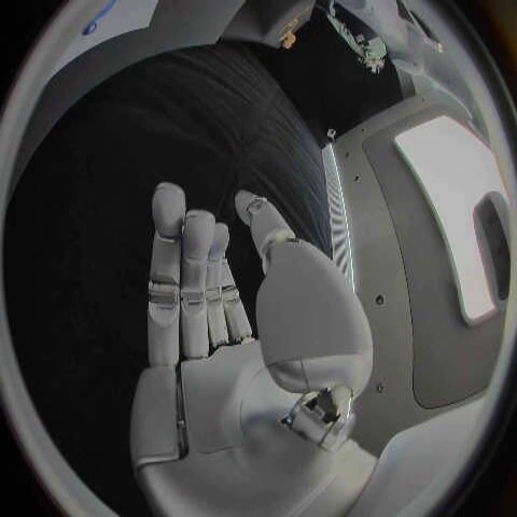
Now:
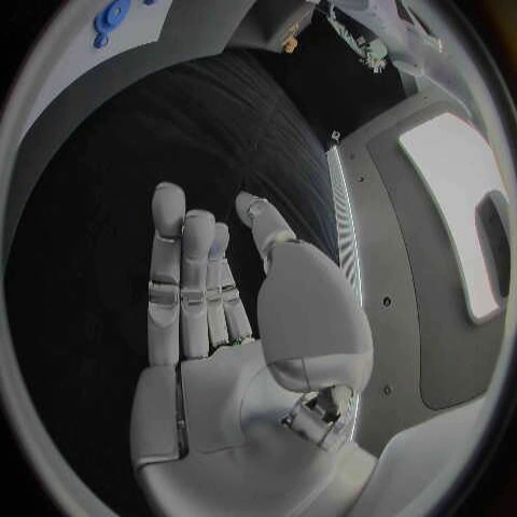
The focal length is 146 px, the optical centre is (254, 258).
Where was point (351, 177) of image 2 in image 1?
[346, 175]
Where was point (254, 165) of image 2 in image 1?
[248, 160]
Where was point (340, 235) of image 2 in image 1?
[334, 232]
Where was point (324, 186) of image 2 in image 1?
[319, 184]
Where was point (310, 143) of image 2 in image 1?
[306, 140]
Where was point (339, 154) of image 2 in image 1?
[335, 152]
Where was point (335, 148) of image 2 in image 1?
[330, 145]
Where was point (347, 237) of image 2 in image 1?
[340, 234]
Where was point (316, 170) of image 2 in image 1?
[310, 167]
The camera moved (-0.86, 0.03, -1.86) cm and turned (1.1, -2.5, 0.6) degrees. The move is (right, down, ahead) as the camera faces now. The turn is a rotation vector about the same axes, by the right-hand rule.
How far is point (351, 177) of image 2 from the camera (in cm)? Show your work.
In image 1: (346, 175)
Lens distortion: too large to triangulate
Depth ≈ 186.6 cm
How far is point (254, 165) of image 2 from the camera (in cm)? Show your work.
In image 1: (248, 160)
Lens distortion: too large to triangulate
Depth ≈ 94.7 cm
